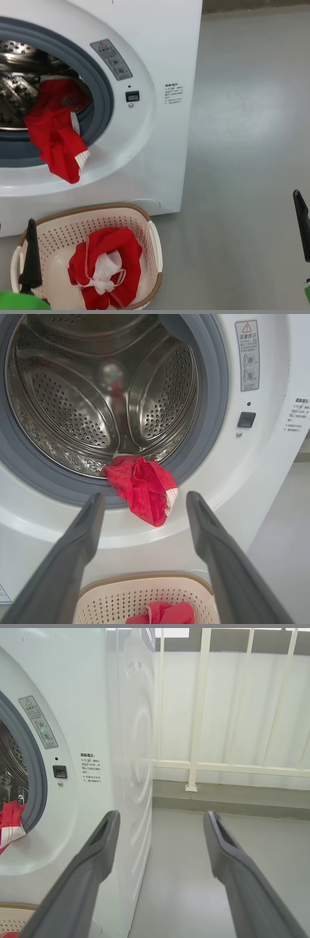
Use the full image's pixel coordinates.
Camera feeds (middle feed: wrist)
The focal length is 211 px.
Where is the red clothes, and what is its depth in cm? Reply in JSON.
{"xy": [143, 486], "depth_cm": 32.6}
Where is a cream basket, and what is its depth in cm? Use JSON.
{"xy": [129, 593], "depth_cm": 42.9}
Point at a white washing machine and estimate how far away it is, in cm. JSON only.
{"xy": [270, 456], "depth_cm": 30.5}
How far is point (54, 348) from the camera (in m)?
0.500
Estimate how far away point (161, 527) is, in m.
0.377
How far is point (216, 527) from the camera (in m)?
0.076
